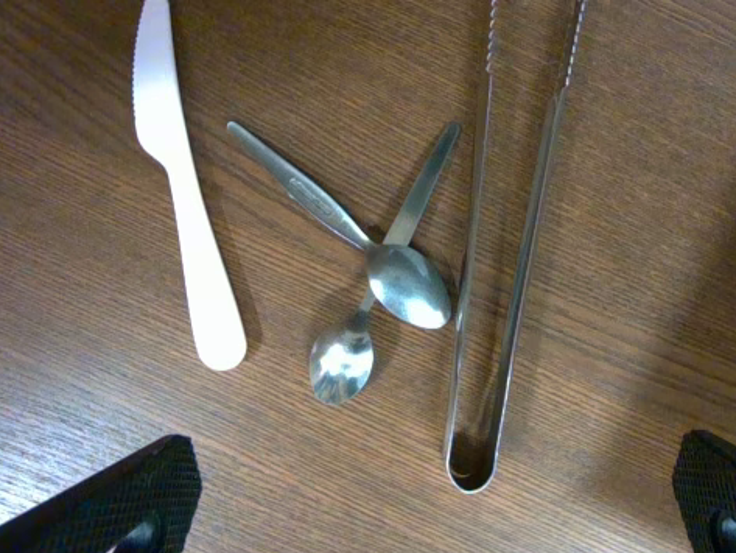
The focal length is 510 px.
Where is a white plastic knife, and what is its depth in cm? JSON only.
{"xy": [161, 126], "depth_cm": 22.6}
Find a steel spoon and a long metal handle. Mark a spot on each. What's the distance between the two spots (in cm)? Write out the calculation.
Steel spoon: pixel (405, 279), depth ~ 22.0 cm
Long metal handle: pixel (305, 192), depth ~ 22.9 cm
Offset in the image plane ~ 6.1 cm
Depth offset = 22.9 - 22.0 = 0.9 cm
Straight-line distance = sqrt(offset in the image plane**2 + depth offset**2) = sqrt(6.1**2 + 0.9**2) = 6.2 cm
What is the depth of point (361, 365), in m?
0.225
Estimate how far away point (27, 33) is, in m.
0.229
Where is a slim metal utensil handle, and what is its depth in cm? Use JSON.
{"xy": [472, 482], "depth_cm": 22.9}
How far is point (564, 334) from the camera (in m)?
0.233
